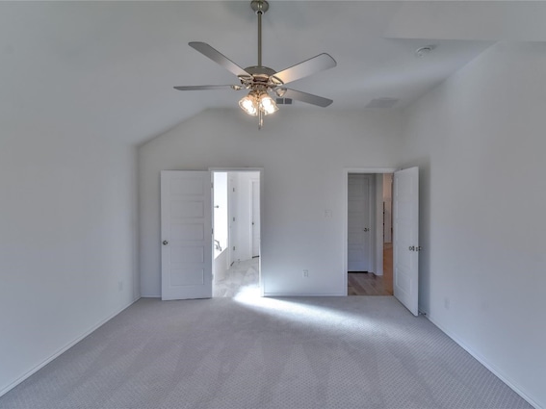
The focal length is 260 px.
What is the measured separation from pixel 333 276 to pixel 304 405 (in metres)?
2.23

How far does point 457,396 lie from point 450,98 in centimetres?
283

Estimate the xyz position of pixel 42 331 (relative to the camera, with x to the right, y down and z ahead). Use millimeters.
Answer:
(-2087, 1158, 2483)

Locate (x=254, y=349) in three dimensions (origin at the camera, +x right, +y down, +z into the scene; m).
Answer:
(-0.18, 1.46, 2.61)

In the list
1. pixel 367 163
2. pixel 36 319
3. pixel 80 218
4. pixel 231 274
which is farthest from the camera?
pixel 231 274

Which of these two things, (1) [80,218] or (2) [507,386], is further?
(1) [80,218]

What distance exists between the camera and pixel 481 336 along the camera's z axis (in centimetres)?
230

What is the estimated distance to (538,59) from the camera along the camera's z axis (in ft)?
5.80

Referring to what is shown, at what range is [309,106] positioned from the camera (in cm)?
386

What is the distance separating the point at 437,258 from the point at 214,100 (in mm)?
3528

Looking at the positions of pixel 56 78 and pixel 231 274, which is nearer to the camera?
pixel 56 78

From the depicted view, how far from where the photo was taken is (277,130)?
3.99 m

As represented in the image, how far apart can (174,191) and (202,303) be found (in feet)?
5.57

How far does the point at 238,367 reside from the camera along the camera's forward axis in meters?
2.35

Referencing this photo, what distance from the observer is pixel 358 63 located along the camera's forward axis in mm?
2513

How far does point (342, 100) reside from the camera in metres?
3.52

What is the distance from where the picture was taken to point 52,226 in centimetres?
260

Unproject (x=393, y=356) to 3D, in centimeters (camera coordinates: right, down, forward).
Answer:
(116, 146, 243)

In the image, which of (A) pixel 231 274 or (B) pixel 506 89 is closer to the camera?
(B) pixel 506 89

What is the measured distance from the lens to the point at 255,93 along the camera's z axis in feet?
5.72

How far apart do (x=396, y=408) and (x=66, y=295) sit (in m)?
3.17

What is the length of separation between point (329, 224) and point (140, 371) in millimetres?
2871

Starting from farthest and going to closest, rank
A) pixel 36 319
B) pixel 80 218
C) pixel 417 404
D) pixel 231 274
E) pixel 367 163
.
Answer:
1. pixel 231 274
2. pixel 367 163
3. pixel 80 218
4. pixel 36 319
5. pixel 417 404
